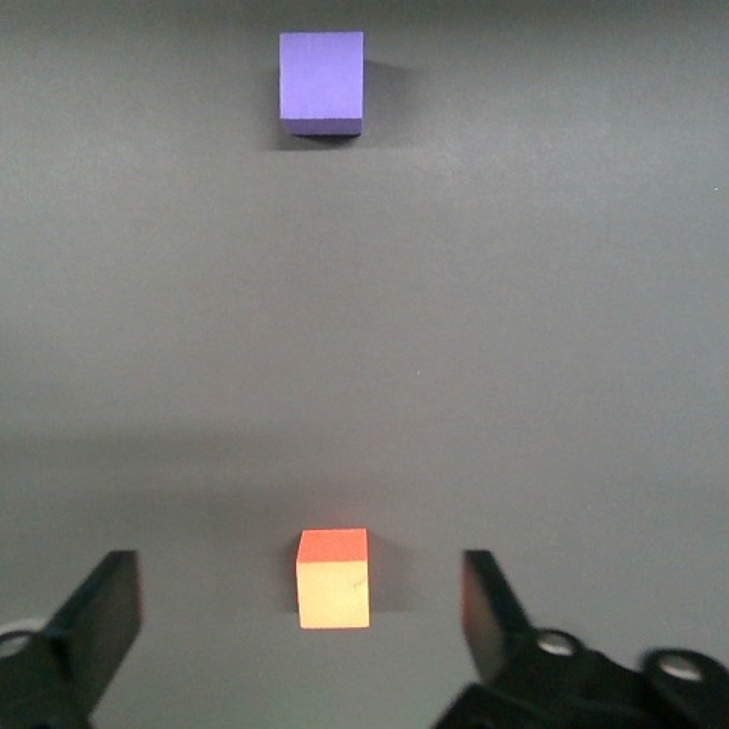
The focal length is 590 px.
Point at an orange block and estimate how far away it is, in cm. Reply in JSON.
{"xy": [331, 555], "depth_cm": 50.6}
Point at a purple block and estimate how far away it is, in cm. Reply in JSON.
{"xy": [321, 64], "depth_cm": 41.9}
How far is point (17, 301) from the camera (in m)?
0.529
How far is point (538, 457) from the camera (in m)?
0.525
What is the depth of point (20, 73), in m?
0.492
